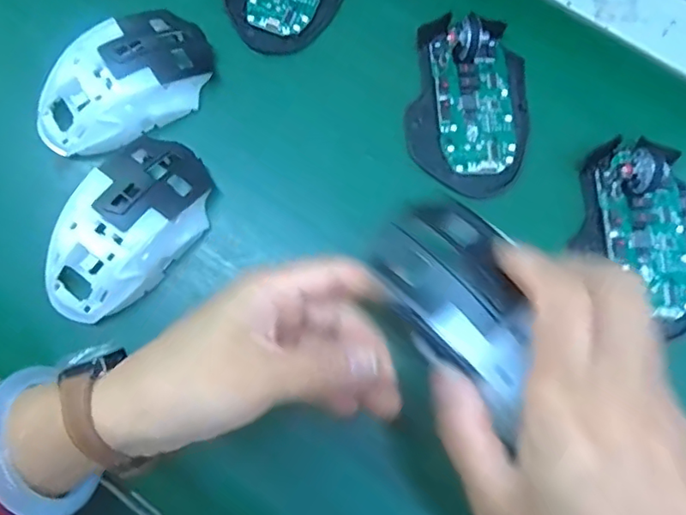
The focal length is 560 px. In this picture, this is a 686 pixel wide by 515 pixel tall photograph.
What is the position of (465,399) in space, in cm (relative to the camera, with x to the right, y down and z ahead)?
(4.7, 5.5, 23.3)

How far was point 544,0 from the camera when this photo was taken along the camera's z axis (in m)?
0.379

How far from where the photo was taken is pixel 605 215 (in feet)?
1.131

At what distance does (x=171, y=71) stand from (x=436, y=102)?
0.165 metres

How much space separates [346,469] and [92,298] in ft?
0.571

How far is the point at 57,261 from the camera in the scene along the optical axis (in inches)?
11.79

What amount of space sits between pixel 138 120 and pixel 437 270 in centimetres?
20.3

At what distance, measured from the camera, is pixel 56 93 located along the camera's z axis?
0.319 meters

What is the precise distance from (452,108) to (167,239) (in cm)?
19.2

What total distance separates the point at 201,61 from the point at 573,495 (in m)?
0.298

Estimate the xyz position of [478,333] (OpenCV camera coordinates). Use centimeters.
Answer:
(5.3, 2.9, 23.3)

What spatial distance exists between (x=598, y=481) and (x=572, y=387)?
3.0cm

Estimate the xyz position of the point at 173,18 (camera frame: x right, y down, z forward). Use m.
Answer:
(-0.110, -0.155, 0.339)

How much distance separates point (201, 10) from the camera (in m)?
0.352

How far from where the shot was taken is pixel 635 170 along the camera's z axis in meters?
0.340

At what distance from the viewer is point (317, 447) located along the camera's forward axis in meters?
0.329

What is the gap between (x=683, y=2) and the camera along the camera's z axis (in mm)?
383

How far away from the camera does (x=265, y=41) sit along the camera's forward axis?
35.5cm
